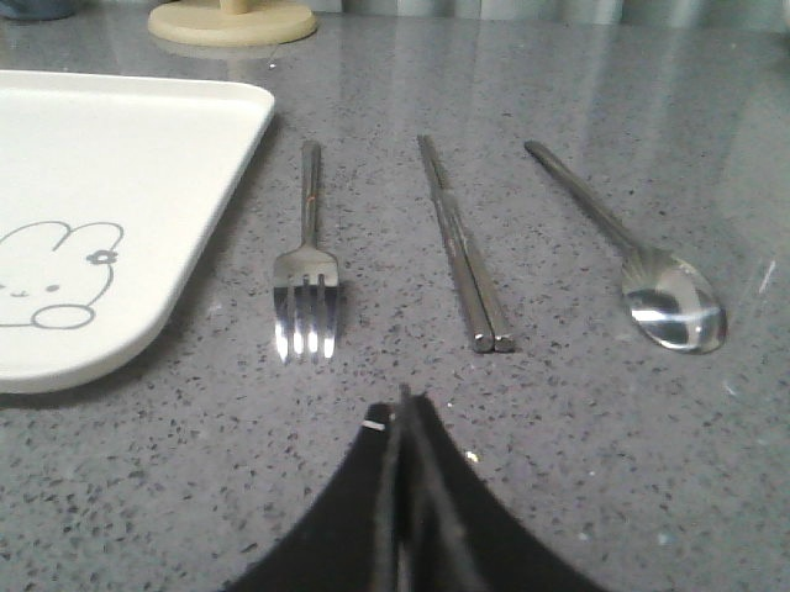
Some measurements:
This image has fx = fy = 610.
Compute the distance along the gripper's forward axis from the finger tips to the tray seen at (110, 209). roughly 17.2 centimetres
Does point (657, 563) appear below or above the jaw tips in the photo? below
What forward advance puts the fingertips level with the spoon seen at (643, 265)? roughly 14.5 centimetres
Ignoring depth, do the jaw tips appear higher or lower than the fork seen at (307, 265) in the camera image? lower
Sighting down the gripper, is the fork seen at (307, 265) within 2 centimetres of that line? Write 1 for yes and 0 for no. 0
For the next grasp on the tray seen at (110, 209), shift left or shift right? left
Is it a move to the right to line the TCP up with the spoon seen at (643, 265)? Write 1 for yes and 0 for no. 1
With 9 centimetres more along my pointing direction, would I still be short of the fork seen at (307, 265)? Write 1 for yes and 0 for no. 1
